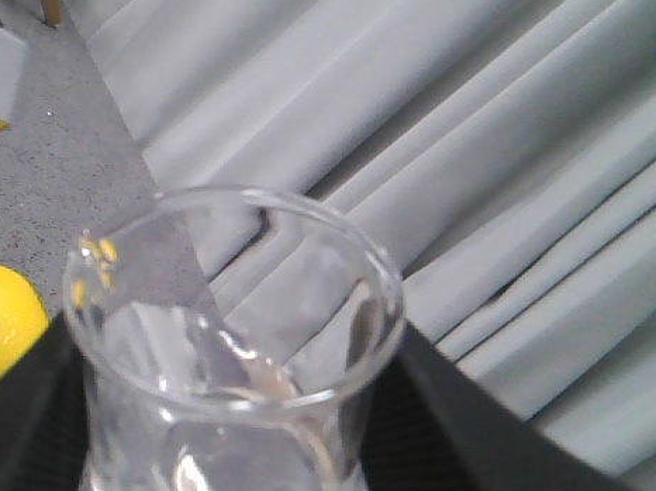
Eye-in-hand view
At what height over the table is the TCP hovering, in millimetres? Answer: ~261 mm.
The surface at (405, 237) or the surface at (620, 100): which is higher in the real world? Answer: The surface at (620, 100).
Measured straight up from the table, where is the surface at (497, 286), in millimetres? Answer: ~238 mm.
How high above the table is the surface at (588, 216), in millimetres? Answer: ~326 mm.
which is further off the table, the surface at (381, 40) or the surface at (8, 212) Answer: The surface at (381, 40).
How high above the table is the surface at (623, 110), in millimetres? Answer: ~401 mm.
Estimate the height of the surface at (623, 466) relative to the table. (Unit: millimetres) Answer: ~232 mm.
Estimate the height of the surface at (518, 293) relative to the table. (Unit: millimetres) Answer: ~248 mm.
